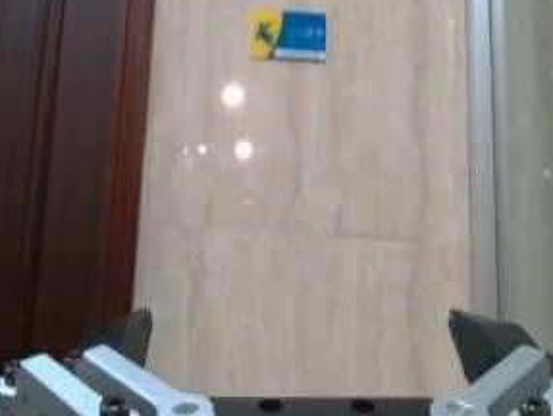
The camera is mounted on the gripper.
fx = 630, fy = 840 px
<question>Is point (x=540, y=257) further back in the scene than point (x=4, y=262)?</question>
<answer>no</answer>
<question>Less than 200 centimeters between the lens and point (x=16, y=37)?</question>
<answer>yes</answer>
<question>How far is point (x=349, y=332) located from point (x=540, y=257)? Round it.</question>
<answer>It comes to 28 centimeters.</answer>
<question>I want to know how far point (x=349, y=332) is from the camera. Round it.</question>
<answer>About 94 centimeters.</answer>
